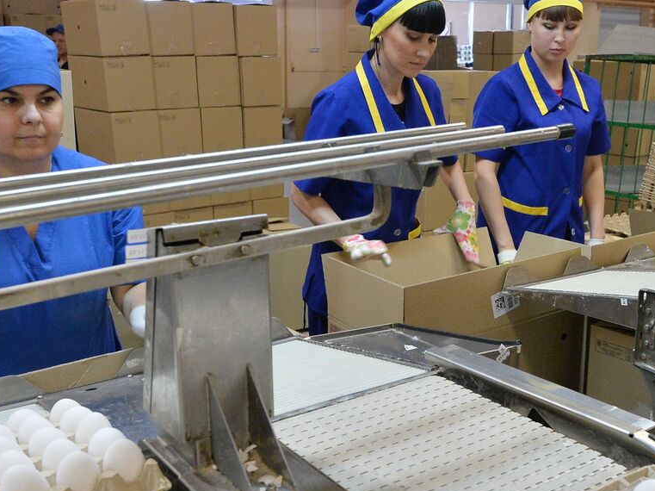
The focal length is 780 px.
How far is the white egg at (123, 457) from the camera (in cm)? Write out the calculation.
Edges: (105, 450), (142, 469)
Actual size: about 4.5 cm
Size in the image = sqrt((142 - 105)^2 + (469 - 450)^2) = 42 px
Distance from the camera = focal length * actual size / size in the image = 780 * 4.5 / 42 = 83.6 cm
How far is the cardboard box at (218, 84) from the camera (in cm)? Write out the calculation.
Edges: (218, 56), (218, 107)
Actual size: about 30.0 cm
Size in the image = 107 - 56 = 51 px
Distance from the camera = focal length * actual size / size in the image = 780 * 30.0 / 51 = 458.8 cm
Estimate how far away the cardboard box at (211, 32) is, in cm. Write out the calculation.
Edges: (213, 2), (213, 55)
Actual size: about 31.0 cm
Size in the image = 55 - 2 = 53 px
Distance from the camera = focal length * actual size / size in the image = 780 * 31.0 / 53 = 456.2 cm
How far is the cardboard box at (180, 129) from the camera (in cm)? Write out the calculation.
Edges: (180, 109), (180, 155)
Actual size: about 27.1 cm
Size in the image = 155 - 109 = 46 px
Distance from the camera = focal length * actual size / size in the image = 780 * 27.1 / 46 = 459.5 cm
